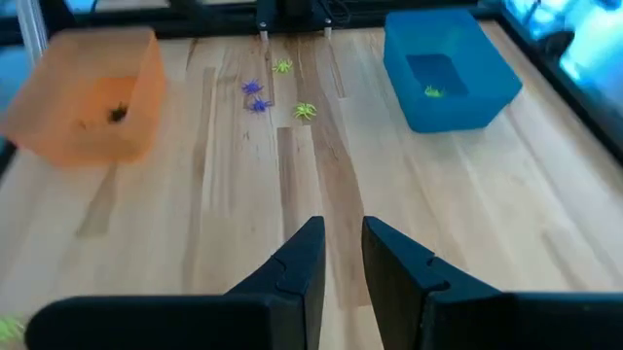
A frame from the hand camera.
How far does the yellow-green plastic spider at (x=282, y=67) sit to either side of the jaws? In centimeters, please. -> left by 6.6 cm
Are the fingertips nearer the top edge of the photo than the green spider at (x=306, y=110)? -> no
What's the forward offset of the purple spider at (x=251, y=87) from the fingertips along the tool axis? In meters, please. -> 0.375 m
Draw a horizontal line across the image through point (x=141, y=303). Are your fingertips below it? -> no
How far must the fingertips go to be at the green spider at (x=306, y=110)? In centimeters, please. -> 34.0 cm
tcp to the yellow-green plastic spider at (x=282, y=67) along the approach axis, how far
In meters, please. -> 0.414 m
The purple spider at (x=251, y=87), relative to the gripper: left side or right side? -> left
